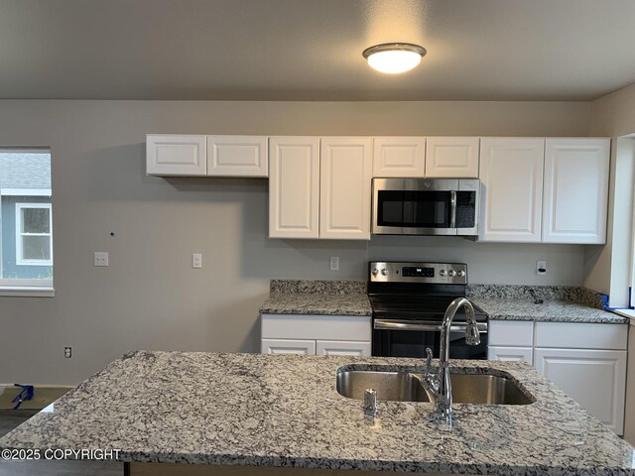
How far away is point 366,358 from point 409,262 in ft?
5.60

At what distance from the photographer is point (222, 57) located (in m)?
2.51

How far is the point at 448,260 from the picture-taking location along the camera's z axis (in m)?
3.56

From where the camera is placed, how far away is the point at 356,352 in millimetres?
3059

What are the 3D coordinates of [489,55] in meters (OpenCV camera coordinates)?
(0.92, -0.97, 2.41)

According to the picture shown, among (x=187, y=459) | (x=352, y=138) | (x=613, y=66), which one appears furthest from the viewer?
(x=352, y=138)

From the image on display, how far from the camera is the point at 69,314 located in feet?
12.1

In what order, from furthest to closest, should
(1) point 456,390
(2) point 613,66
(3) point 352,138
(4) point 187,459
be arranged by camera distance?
(3) point 352,138
(2) point 613,66
(1) point 456,390
(4) point 187,459

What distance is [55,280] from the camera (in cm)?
366

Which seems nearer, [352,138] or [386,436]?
[386,436]

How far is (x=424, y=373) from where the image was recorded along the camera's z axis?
1.74 m

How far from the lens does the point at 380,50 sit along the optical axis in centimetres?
227

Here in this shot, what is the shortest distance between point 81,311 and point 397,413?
314cm

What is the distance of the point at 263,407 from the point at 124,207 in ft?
8.90

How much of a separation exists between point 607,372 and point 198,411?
2.76 m

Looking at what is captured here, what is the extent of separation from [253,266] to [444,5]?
2.40m

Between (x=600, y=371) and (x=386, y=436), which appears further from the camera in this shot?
(x=600, y=371)

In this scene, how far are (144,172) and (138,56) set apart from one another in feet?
4.12

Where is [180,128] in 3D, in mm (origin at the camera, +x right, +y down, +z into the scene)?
(-1087, -867, 3584)

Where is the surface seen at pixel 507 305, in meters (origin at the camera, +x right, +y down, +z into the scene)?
(1.36, 0.49, 3.24)

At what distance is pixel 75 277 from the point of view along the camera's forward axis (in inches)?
144

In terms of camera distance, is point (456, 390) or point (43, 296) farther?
point (43, 296)

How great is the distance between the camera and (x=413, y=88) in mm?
3137
